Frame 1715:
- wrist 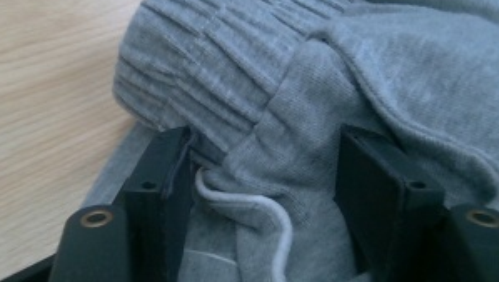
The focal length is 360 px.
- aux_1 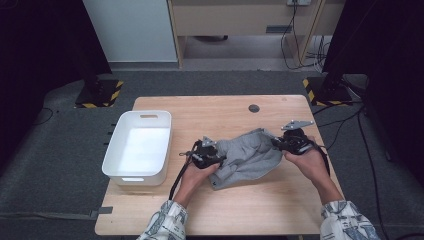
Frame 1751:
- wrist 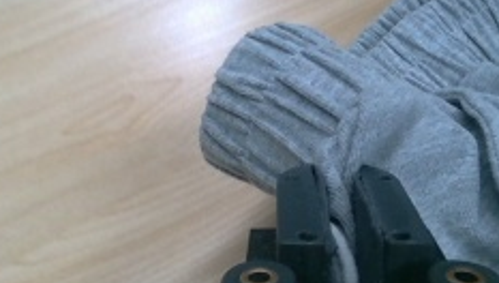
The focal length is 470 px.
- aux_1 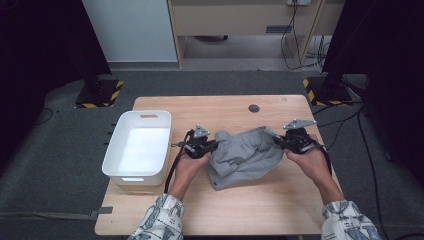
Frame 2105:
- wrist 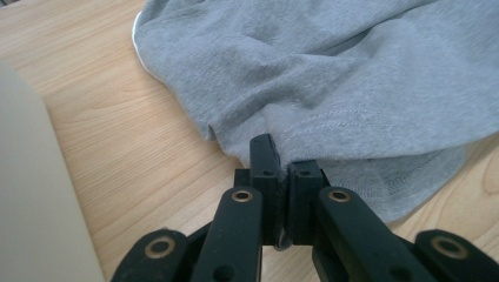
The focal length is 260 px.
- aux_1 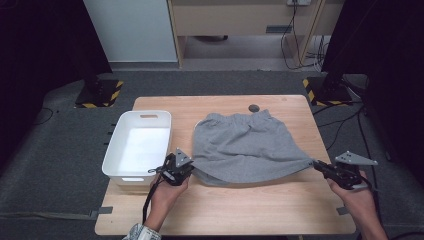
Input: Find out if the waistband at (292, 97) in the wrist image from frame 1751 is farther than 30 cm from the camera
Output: no
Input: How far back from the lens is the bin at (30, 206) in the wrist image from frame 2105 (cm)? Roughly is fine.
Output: Around 12 cm.
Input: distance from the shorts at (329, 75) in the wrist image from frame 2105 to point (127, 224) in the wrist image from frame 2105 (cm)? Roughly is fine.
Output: About 16 cm apart.
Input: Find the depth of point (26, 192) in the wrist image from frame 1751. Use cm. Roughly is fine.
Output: It's 19 cm away.
